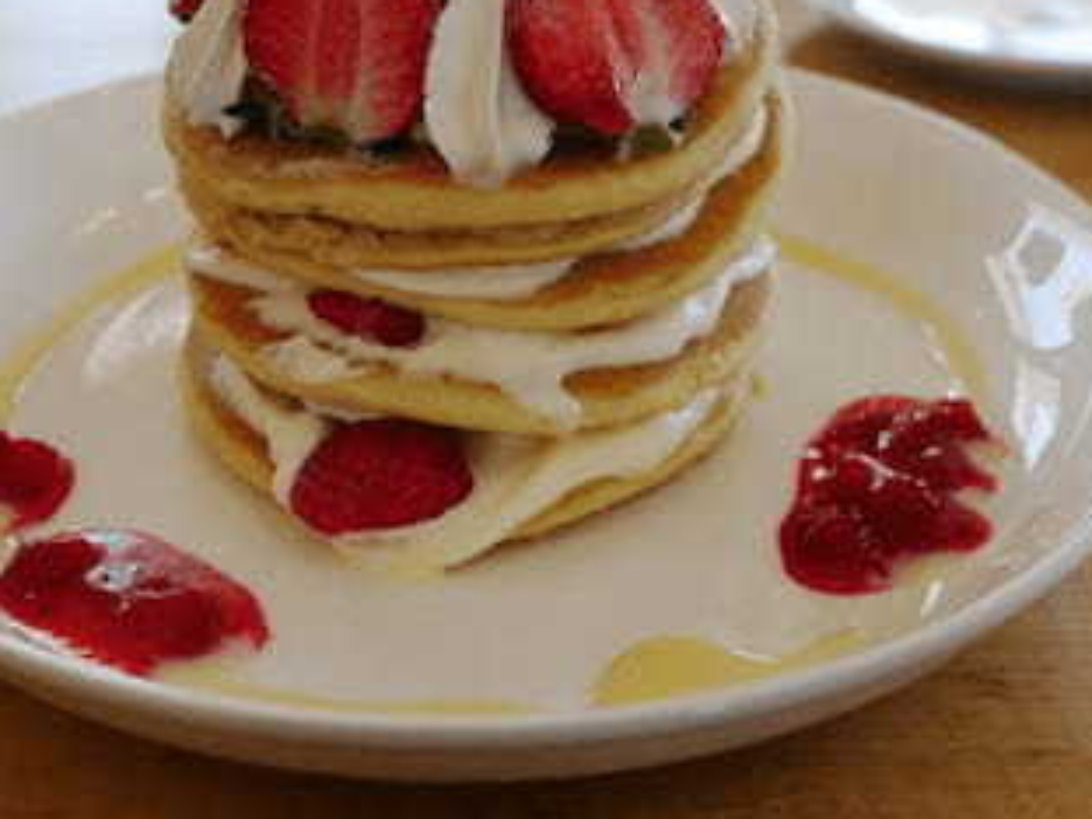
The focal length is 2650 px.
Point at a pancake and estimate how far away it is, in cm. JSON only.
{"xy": [456, 201], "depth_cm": 46.2}
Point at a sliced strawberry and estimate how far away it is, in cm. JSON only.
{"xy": [607, 1], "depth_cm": 46.5}
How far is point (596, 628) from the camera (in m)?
0.456
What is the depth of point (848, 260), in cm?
57.3
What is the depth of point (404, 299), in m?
0.478
